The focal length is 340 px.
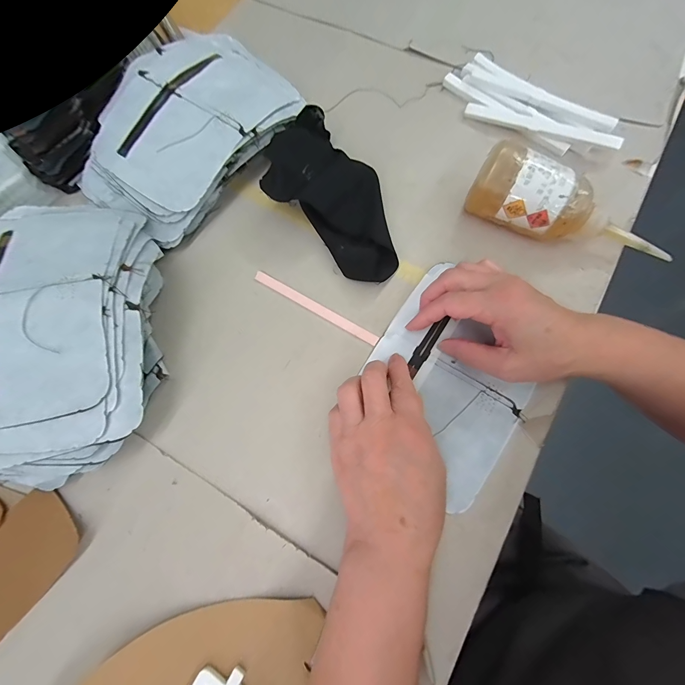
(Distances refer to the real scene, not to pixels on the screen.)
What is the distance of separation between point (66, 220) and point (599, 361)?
46.0 centimetres

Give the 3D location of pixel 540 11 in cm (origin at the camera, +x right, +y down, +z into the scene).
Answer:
(25.3, -42.2, 42.8)

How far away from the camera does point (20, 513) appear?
0.277 meters

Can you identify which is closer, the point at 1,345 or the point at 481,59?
the point at 1,345

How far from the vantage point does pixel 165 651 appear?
0.806 feet

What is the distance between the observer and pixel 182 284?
0.336 meters

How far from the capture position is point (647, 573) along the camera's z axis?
1.747 feet

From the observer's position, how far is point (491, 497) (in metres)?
0.271

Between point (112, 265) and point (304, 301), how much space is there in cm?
16.1

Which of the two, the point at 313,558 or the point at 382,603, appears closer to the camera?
the point at 382,603

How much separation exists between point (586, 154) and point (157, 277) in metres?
0.464

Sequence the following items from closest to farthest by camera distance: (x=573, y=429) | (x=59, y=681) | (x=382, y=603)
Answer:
(x=382, y=603) → (x=59, y=681) → (x=573, y=429)

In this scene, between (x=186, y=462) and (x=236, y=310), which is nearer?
(x=186, y=462)

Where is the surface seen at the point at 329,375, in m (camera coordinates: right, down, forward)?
(-0.012, 0.030, 0.306)

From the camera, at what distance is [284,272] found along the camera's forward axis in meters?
0.334

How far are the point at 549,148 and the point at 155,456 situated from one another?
1.632 ft

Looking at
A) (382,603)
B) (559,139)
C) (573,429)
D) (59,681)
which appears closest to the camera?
(382,603)

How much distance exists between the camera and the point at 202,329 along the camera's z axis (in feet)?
1.058

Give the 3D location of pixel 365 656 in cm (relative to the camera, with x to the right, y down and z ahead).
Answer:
(1.3, 17.2, 18.5)

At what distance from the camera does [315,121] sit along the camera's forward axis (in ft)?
1.101

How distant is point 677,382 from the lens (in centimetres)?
24.0

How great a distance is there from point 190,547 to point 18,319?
220 millimetres

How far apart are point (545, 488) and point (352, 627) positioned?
570 mm
